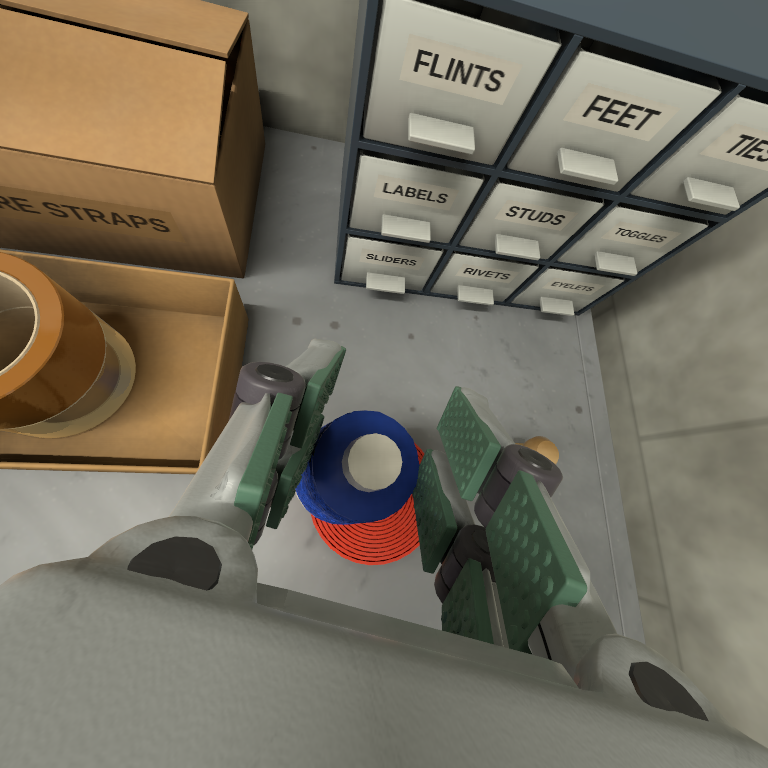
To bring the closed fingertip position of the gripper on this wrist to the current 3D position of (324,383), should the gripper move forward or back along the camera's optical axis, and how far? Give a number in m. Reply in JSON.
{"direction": "back", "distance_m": 0.031}

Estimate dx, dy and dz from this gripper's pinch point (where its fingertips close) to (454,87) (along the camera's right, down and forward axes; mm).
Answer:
(40, -182, 61)

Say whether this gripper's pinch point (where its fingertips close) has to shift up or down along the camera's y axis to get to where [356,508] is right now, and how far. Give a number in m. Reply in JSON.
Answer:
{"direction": "down", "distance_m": 0.027}

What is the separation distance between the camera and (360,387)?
34.6 centimetres

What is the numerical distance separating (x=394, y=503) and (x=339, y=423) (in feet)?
0.13

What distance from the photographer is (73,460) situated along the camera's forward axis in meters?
0.28

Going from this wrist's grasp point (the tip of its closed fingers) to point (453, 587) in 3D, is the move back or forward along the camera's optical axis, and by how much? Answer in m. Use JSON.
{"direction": "back", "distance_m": 0.029}

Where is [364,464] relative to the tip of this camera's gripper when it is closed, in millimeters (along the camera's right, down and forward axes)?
(-5, 8, -3)

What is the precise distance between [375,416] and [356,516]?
40 mm

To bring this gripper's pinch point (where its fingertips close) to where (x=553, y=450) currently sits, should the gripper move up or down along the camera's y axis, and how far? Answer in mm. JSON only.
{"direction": "down", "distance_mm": 33}

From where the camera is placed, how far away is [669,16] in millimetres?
178

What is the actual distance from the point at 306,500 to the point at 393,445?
0.08 m

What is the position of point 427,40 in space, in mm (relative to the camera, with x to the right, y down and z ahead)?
(21, -167, 169)

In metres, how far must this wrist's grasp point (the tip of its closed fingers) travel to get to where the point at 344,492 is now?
0.03

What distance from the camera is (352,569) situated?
29.9 cm

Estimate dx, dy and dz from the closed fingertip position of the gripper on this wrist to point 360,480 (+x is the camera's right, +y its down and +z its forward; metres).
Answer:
(-0.007, 0.013, -0.005)

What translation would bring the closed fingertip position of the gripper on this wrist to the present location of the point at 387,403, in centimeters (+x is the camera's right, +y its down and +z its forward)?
(0.5, -0.2, 22.0)

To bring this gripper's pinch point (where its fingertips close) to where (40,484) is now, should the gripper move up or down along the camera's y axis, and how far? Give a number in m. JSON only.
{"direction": "down", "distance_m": 0.057}

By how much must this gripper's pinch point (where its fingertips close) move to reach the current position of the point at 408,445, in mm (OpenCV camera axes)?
(12, 5, 18)

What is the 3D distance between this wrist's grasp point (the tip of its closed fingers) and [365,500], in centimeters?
2.5
